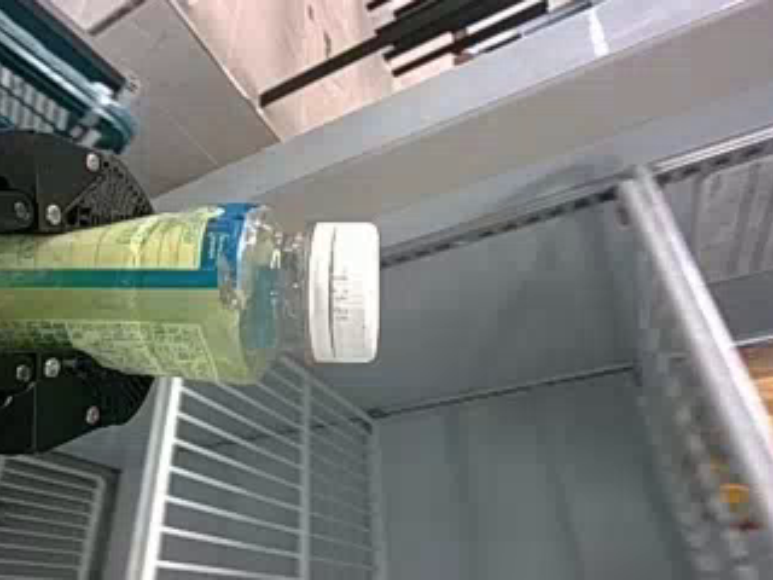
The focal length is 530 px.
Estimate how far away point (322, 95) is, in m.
1.621
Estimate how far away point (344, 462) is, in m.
0.570
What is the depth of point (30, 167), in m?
0.130
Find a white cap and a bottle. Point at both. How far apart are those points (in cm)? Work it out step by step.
White cap: at (344, 300), depth ≈ 13.9 cm
Bottle: at (184, 296), depth ≈ 13.3 cm
Difference across the image ≈ 4.1 cm
Depth difference = 13.9 − 13.3 = 0.6 cm
Total distance = √(difference across the image² + depth difference²) = √(4.1² + 0.6²) = 4.1 cm
